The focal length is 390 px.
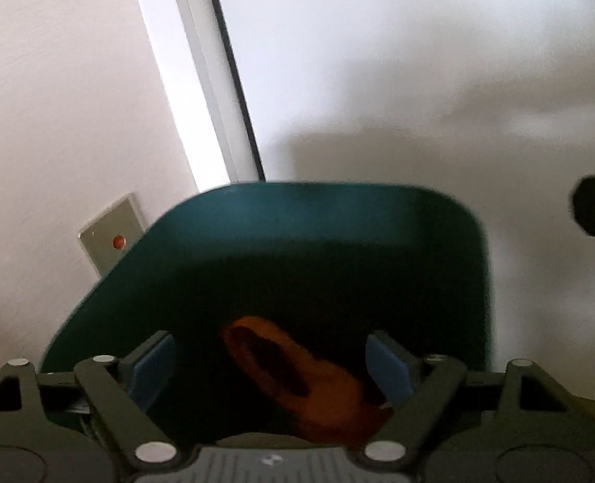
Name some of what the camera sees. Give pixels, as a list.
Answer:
- green bin [317, 231]

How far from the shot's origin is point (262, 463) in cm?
5.8

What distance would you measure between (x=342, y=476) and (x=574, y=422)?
0.05 m

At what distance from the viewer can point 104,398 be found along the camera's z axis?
74 millimetres

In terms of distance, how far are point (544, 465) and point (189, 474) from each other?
63 millimetres

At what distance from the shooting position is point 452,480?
0.05 m

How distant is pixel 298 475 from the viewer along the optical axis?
0.183 ft

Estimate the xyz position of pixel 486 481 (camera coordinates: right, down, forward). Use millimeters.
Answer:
(32, 40, 50)

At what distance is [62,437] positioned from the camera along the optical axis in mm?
57

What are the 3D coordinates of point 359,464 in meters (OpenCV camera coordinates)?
(0.011, 0.039, 0.059)

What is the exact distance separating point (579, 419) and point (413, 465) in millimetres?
41

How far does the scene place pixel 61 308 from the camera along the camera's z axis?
1.237ft

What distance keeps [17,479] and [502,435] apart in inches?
3.53

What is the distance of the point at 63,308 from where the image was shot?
1.246 feet

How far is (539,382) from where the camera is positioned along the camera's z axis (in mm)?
79
